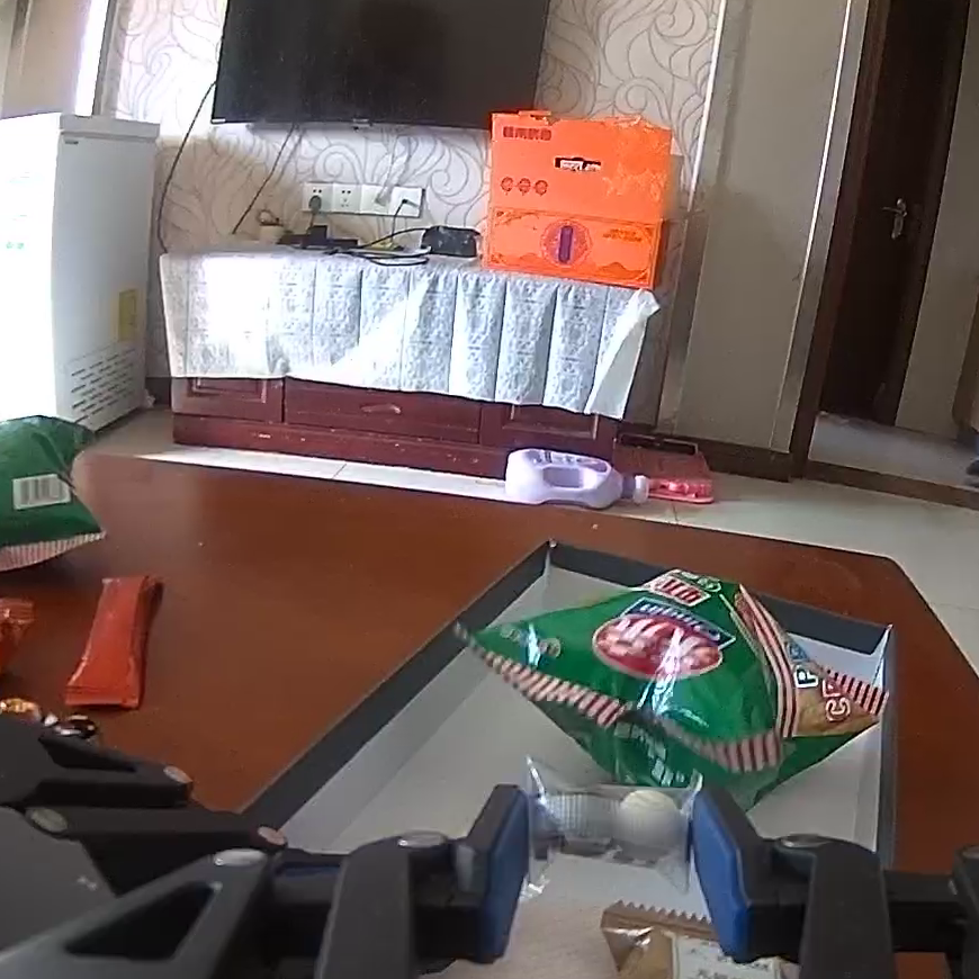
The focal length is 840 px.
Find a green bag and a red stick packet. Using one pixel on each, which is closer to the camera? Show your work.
Green bag: pixel (672, 686), depth: about 25.2 cm
Red stick packet: pixel (115, 641), depth: about 31.9 cm
Compare the depths: 25.2 < 31.9
Closer: green bag
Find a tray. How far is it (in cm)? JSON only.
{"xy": [422, 667], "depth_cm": 30.9}
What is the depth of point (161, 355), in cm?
217.7
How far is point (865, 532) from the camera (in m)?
2.136
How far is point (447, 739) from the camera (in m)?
0.315
